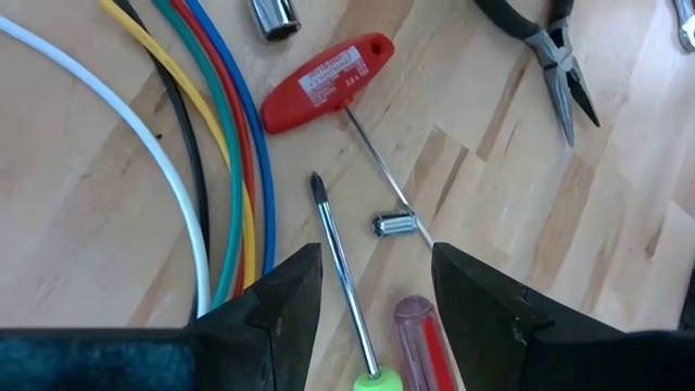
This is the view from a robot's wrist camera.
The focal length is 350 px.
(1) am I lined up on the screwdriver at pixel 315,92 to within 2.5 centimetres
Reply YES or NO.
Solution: NO.
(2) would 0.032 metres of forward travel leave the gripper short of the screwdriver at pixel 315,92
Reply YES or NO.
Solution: YES.
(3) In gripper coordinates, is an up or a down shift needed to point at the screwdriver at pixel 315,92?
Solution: Up.
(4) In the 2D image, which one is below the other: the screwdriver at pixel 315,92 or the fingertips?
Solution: The fingertips.
